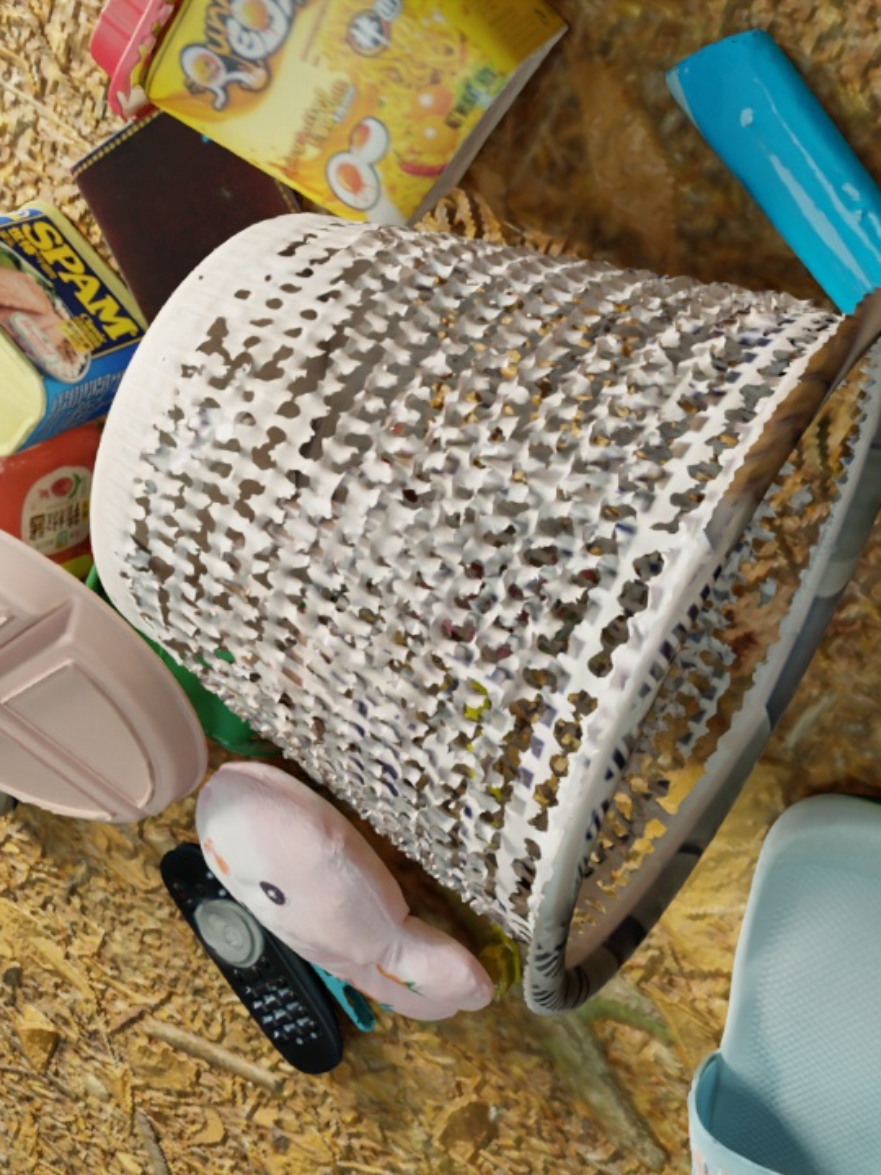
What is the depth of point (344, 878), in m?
0.659
